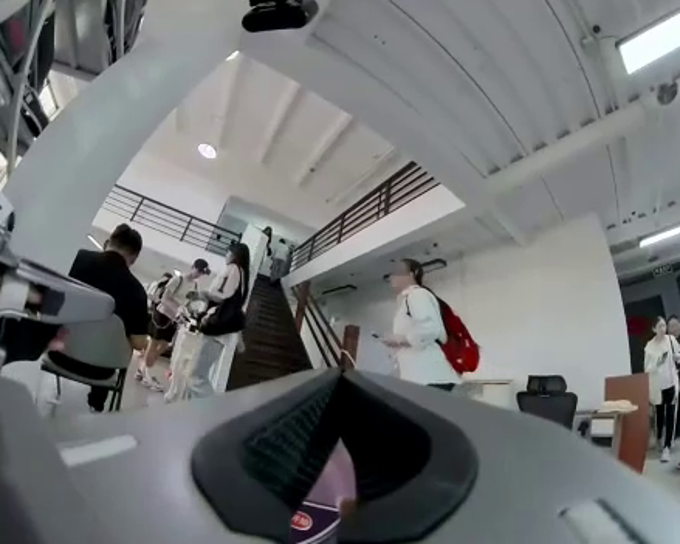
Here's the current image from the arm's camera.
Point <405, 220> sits 280.0 centimeters from the camera.
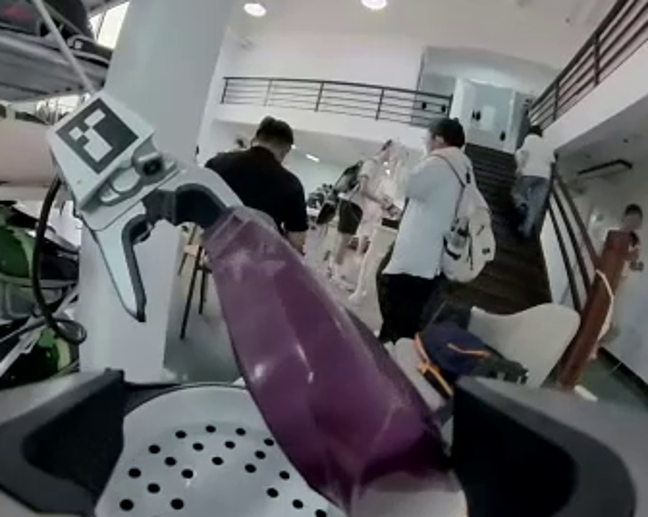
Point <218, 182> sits 26.9 centimeters from the camera.
